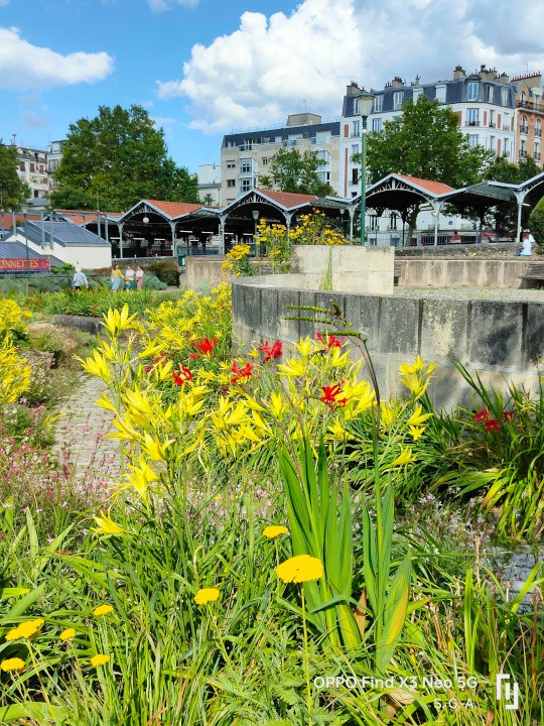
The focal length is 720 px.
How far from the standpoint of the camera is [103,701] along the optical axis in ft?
6.58

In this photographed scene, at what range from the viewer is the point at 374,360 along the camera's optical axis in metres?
5.27

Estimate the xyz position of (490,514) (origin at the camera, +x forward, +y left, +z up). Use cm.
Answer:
(380, -115, -80)

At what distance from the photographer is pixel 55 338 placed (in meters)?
10.7

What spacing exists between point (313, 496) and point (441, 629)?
0.59 m

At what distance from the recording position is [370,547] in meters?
2.15

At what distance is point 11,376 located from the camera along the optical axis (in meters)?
4.74

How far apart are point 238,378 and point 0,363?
1.94 m

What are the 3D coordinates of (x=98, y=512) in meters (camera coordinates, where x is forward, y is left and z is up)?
(3.36, 0.81, -0.70)

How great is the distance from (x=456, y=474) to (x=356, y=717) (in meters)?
2.27

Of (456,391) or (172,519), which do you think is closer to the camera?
(172,519)

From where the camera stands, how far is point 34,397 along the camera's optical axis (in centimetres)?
756

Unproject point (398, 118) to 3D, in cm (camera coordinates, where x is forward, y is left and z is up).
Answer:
(5319, -936, 1808)

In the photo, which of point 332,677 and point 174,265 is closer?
point 332,677

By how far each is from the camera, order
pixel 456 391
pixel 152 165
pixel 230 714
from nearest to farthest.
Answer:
pixel 230 714, pixel 456 391, pixel 152 165

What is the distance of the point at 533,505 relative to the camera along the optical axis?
363 centimetres

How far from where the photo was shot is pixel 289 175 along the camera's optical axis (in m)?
68.2

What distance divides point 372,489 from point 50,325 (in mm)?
9547

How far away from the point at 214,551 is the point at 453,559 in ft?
3.10

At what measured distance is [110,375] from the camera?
2420mm

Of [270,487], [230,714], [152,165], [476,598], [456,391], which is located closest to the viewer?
[230,714]

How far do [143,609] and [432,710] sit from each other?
0.90 meters

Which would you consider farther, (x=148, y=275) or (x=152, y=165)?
(x=152, y=165)
